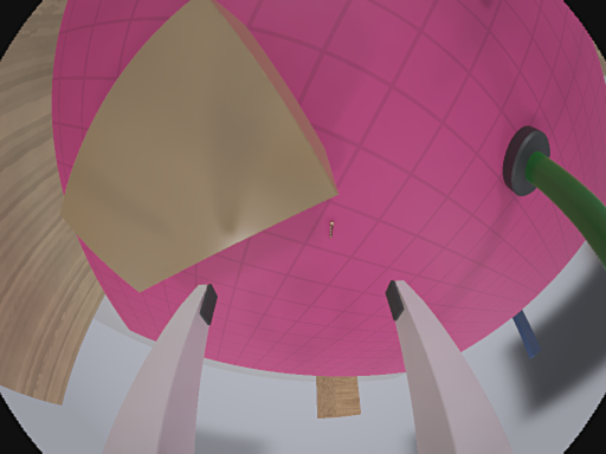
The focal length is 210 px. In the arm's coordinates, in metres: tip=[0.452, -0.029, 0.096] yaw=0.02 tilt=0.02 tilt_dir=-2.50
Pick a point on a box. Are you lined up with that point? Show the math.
Box: at (192, 151)
Where the gripper would land: (301, 207)
Offset right in the image ≈ -0.053 m
Offset up in the image ≈ 0.074 m
Image right, in the arm's axes = (cos(yaw), sin(yaw)) = (cos(0.02), sin(0.02)) = (1.000, 0.020)
Image up, in the arm's axes = (-sin(yaw), cos(yaw)) = (-0.020, 1.000)
Move = offset right * image right + offset up * image up = -0.053 * (1.000, 0.020) + 0.074 * (-0.020, 1.000) = (-0.054, 0.073) m
Target = tip + move = (0.452, -0.029) + (-0.054, 0.073) = (0.398, 0.044) m
Distance to move = sqrt((-0.054)^2 + 0.073^2) = 0.091 m
Lined up (within 0.02 m)? 0.091 >= 0.02, so no
